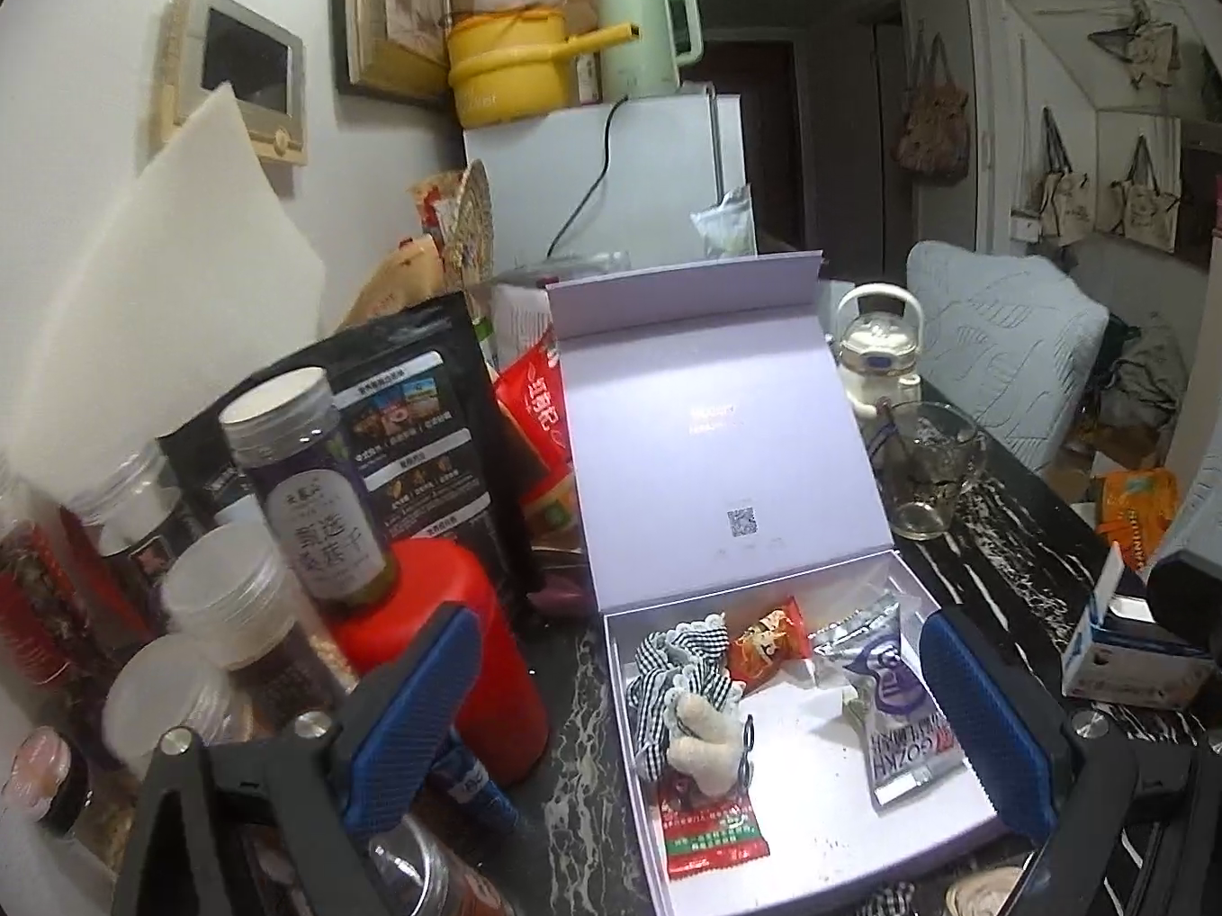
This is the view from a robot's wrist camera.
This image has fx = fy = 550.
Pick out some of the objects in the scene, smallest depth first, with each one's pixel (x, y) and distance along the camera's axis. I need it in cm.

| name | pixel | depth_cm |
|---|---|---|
| clear plastic jar | [233, 592] | 14.0 |
| clear plastic jar | [286, 433] | 18.9 |
| red snack packet | [701, 834] | 26.0 |
| silver purple snack bag | [909, 744] | 27.1 |
| red plastic container | [503, 721] | 28.4 |
| checkered scrunchie | [689, 657] | 31.7 |
| black food pouch | [424, 424] | 32.1 |
| red snack packet | [758, 652] | 35.8 |
| white kettle | [878, 354] | 51.5 |
| red snack packet | [529, 393] | 52.2 |
| yellow pot | [507, 66] | 72.7 |

